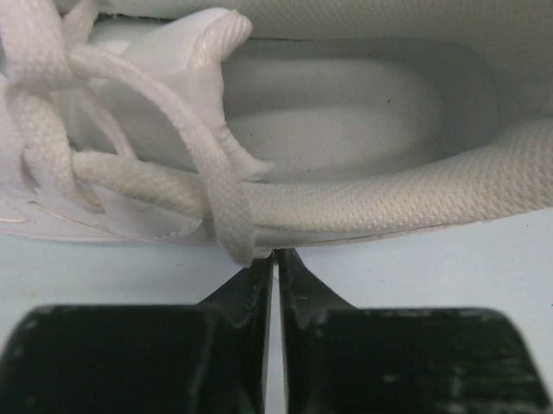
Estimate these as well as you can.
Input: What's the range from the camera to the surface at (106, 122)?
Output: 65 mm
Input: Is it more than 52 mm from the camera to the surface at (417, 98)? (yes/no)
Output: yes
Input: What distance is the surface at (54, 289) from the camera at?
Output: 192 mm
